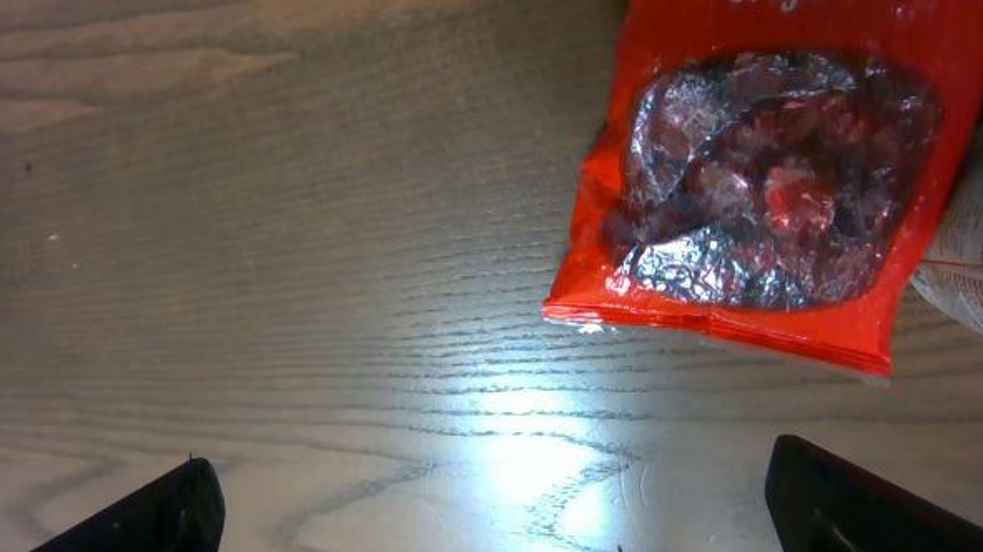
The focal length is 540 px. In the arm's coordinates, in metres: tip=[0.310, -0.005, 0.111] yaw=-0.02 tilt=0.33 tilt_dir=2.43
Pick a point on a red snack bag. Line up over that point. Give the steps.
Red snack bag: pixel (772, 163)
Going straight down, the gripper lands at: (562, 321)
Error right in the image ≈ 0.060 m
Error up in the image ≈ 0.059 m
Image right, in the arm's axes = (cos(yaw), sin(yaw)) = (cos(-0.02), sin(-0.02)) = (1.000, -0.020)
Image up, in the arm's axes = (-sin(yaw), cos(yaw)) = (0.020, 1.000)
Move = error right * image right + error up * image up = 0.060 * (1.000, -0.020) + 0.059 * (0.020, 1.000) = (0.061, 0.058) m
New position = tip + move = (0.310, -0.005) + (0.061, 0.058) = (0.371, 0.053) m
Distance to move = sqrt(0.061^2 + 0.058^2) = 0.084 m
Already lined up (within 0.02 m)? 0.084 >= 0.02, so no
